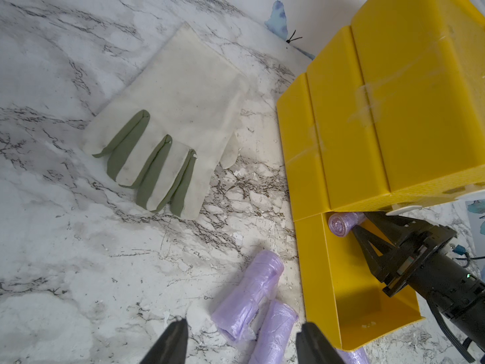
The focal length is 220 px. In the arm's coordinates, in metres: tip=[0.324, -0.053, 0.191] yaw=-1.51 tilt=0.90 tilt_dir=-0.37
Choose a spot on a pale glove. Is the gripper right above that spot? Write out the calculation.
Pale glove: pixel (173, 114)
Where the gripper would land: (164, 303)
Gap right in the image ≈ -0.014 m (as if seen from straight overhead; perspective puts the point's pixel right of the landing spot)
Gap up in the image ≈ 0.217 m
Image right, in the arm's axes = (cos(yaw), sin(yaw)) = (cos(-1.51), sin(-1.51)) = (0.061, -0.998)
Image up, in the arm's axes = (-sin(yaw), cos(yaw)) = (0.998, 0.061)
Move = gap right × image right + gap up × image up = -0.014 × (0.061, -0.998) + 0.217 × (0.998, 0.061) = (0.216, 0.027) m
Target = tip + move = (0.324, -0.053) + (0.216, 0.027) = (0.540, -0.026) m
Distance to move = √(0.216² + 0.027²) = 0.218 m
Lined up (within 0.02 m)? 0.218 ≥ 0.02, so no
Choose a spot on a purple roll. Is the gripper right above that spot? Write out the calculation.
Purple roll: pixel (341, 223)
Where the gripper would land: (164, 303)
Gap right in the image ≈ 0.255 m
Gap up in the image ≈ 0.103 m
Image right, in the arm's axes = (cos(yaw), sin(yaw)) = (cos(-1.51), sin(-1.51)) = (0.061, -0.998)
Image up, in the arm's axes = (-sin(yaw), cos(yaw)) = (0.998, 0.061)
Move = gap right × image right + gap up × image up = 0.255 × (0.061, -0.998) + 0.103 × (0.998, 0.061) = (0.118, -0.248) m
Target = tip + move = (0.324, -0.053) + (0.118, -0.248) = (0.442, -0.301) m
Distance to move = √(0.118² + (-0.248)²) = 0.275 m
Lined up (within 0.02 m)? 0.275 ≥ 0.02, so no
